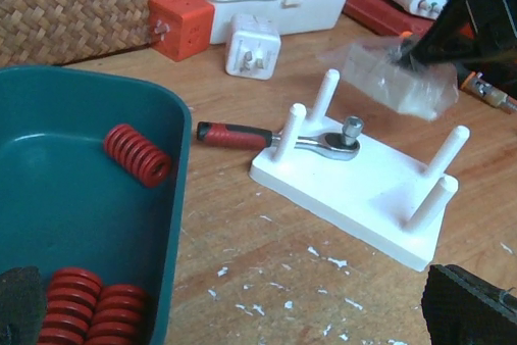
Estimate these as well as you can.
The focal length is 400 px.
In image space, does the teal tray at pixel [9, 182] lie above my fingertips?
Yes.
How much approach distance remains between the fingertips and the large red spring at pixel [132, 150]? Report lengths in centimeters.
About 20.6 centimeters.
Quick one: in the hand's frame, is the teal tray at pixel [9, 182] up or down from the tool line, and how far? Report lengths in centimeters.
Down 8.1 centimeters.
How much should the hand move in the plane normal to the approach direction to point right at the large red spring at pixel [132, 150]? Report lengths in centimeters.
Left 7.9 centimeters; down 6.5 centimeters.
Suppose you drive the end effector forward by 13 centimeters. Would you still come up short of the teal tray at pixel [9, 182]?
Yes.
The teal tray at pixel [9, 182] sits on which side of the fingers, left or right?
Left.
